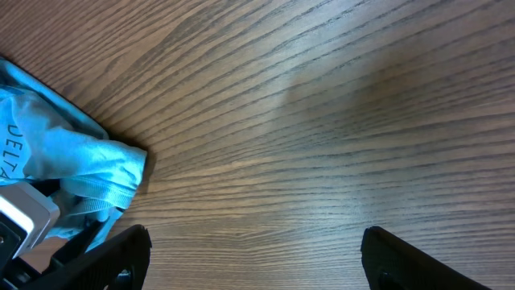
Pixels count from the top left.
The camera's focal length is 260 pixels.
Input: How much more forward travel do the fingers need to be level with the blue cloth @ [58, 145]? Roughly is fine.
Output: 14 cm
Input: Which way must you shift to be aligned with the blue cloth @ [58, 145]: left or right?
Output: left
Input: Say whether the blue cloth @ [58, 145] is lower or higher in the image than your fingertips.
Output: higher
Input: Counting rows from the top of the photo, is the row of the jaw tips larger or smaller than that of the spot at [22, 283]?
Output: smaller
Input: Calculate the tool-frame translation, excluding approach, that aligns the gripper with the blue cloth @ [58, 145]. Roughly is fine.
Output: left: 18 cm, down: 3 cm
